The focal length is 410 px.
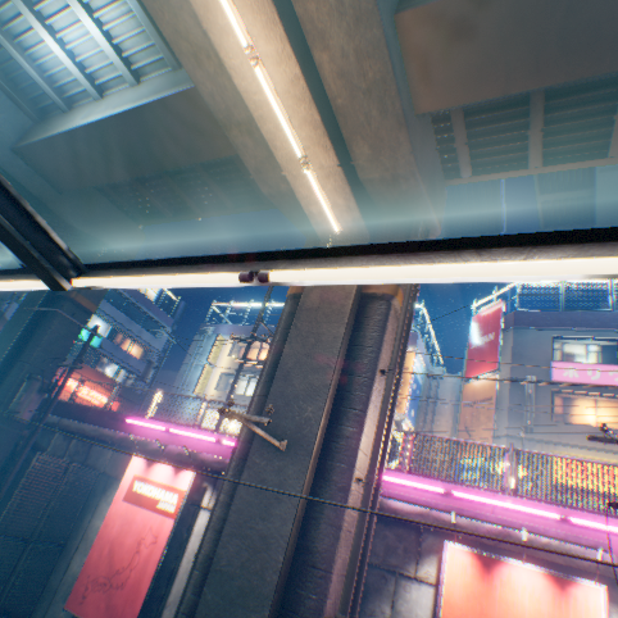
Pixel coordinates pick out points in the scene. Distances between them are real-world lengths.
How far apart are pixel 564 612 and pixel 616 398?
15.4 metres

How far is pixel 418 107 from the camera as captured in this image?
9.47 meters

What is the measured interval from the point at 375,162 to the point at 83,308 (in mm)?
14157

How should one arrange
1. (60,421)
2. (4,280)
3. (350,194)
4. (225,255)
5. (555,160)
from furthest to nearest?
1. (60,421)
2. (555,160)
3. (350,194)
4. (4,280)
5. (225,255)

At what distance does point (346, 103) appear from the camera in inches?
351

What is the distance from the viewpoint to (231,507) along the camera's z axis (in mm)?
8519

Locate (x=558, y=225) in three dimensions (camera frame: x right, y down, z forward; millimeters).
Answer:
(19073, -6369, 32470)

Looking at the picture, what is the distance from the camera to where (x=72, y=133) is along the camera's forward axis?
13183 mm

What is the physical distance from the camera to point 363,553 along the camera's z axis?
824cm

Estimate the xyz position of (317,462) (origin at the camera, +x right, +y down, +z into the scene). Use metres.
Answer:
(0.16, 3.33, 8.74)

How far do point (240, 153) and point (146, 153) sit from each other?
406 centimetres

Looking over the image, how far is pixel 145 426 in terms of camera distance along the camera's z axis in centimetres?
1484

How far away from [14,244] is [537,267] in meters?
4.08

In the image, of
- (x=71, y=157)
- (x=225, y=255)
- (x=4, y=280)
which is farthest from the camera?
(x=71, y=157)

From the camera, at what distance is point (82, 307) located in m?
17.6

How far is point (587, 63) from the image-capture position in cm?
795

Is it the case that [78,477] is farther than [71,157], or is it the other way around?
[71,157]

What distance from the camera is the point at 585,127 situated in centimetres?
1074

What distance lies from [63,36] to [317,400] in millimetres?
12688

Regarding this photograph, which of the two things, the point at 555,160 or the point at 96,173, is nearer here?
the point at 555,160

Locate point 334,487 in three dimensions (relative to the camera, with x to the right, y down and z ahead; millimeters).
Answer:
(499, 3695, 8317)

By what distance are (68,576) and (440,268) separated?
1545 cm

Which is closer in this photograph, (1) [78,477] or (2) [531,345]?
(1) [78,477]
